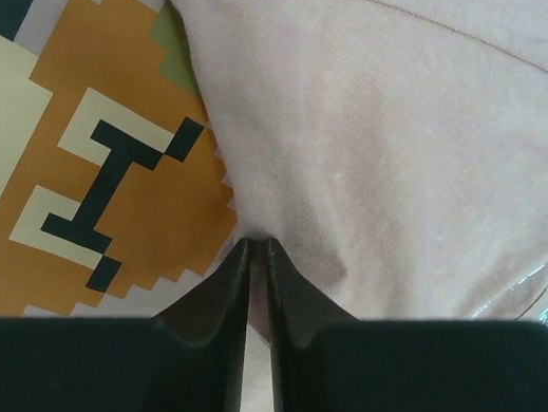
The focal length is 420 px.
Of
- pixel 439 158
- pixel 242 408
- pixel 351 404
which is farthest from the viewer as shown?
pixel 242 408

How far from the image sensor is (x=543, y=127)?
172mm

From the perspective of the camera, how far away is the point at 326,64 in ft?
0.44

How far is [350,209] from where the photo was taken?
0.16 m

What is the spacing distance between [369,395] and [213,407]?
0.04 meters

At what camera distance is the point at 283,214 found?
0.15 m

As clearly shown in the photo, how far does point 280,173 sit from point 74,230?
0.231 ft

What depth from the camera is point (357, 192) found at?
161 mm

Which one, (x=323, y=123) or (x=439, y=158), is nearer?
(x=323, y=123)

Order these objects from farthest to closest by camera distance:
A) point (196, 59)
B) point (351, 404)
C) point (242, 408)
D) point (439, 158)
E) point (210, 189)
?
point (242, 408)
point (439, 158)
point (210, 189)
point (196, 59)
point (351, 404)

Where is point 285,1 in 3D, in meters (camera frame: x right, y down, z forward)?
(0.003, -0.061, 0.121)

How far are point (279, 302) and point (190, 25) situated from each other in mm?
79

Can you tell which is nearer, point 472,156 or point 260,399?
point 472,156

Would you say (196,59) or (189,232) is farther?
(189,232)

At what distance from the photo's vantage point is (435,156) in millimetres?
163

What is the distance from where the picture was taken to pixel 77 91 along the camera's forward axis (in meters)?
0.12

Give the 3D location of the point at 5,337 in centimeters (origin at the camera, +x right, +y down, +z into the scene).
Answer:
(-2.2, 1.1, 3.3)

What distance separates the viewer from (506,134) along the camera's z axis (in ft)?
0.56

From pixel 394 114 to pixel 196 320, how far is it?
107 mm

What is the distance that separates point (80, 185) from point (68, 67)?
1.40 inches

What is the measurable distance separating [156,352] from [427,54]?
0.456 ft

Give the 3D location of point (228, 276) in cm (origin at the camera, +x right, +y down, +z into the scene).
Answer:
(-1.2, 1.8, 10.6)

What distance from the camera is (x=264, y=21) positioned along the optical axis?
0.396ft
